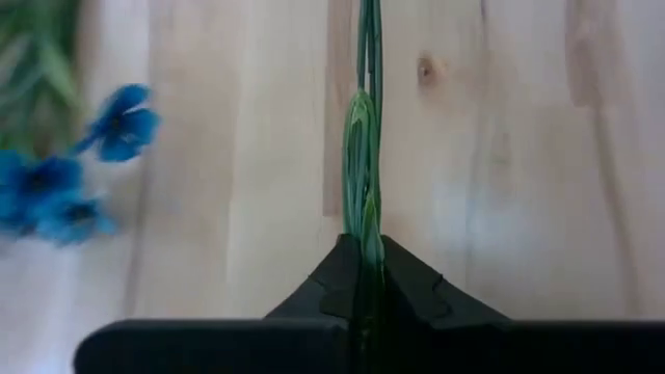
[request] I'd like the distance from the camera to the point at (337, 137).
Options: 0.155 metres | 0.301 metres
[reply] 0.155 metres
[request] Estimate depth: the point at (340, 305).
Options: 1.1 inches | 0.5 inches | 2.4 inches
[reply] 2.4 inches
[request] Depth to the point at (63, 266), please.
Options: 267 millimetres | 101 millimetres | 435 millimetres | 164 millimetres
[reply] 164 millimetres
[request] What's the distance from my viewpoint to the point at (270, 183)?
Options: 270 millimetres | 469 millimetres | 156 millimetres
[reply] 156 millimetres
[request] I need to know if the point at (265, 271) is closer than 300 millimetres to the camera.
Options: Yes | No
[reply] Yes
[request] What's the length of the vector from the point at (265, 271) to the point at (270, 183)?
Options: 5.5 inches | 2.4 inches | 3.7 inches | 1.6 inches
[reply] 1.6 inches
